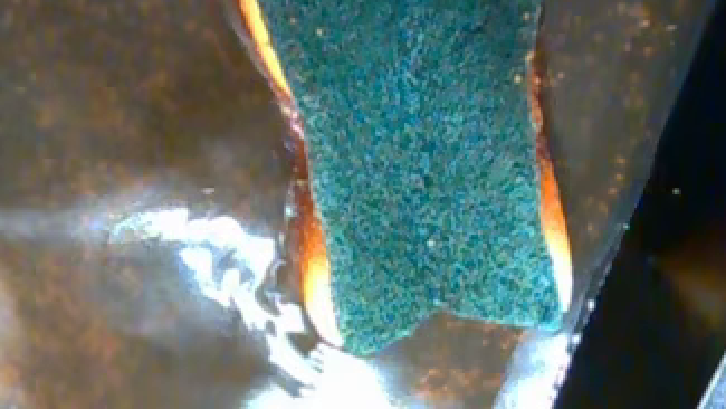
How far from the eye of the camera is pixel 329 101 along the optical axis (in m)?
0.12

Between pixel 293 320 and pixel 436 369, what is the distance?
1.45 inches

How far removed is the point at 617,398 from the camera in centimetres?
16.0

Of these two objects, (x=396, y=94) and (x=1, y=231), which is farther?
(x=1, y=231)

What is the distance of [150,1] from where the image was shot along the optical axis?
13.5 centimetres

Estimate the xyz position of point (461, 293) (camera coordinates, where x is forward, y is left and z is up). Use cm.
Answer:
(13.3, -1.8, -1.6)

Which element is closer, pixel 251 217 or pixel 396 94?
pixel 396 94

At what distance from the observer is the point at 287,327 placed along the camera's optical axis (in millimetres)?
165

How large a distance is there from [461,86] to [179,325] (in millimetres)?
85

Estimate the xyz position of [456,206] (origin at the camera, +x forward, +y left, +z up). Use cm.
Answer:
(12.6, -1.6, 0.0)

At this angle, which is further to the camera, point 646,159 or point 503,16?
point 646,159

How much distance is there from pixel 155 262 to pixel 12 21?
0.184 ft

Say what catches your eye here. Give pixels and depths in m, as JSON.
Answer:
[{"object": "teal-and-yellow sponge", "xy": [412, 70], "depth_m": 0.117}]

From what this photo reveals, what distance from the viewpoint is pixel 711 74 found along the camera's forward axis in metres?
0.15

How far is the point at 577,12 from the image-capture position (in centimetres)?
14.5

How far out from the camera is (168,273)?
0.16 meters

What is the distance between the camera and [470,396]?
178mm

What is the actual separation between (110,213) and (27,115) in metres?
0.03
